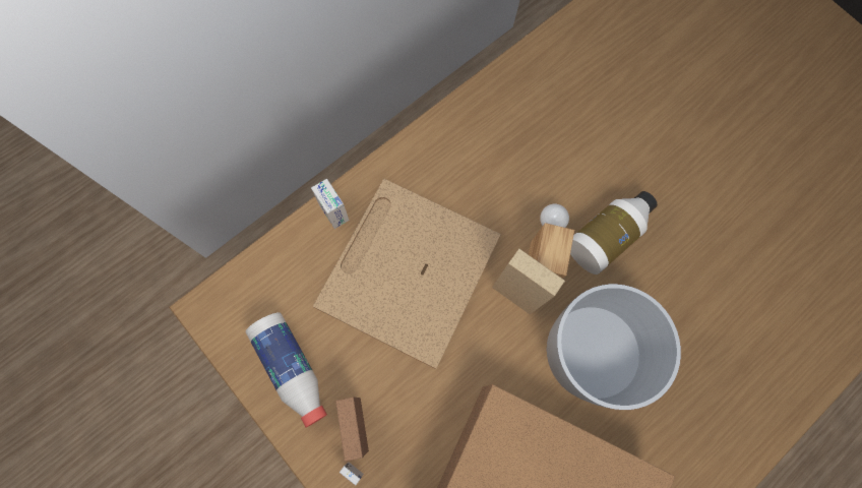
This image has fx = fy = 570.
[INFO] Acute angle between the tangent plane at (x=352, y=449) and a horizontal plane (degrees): 0
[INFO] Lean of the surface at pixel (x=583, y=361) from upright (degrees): 90
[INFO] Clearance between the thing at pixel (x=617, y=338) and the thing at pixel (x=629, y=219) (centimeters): 3
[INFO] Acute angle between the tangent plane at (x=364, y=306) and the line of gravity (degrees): 90
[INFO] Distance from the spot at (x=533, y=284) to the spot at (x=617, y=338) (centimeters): 20
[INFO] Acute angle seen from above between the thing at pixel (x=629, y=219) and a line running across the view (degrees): 40
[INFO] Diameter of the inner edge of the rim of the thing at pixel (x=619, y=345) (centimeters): 14
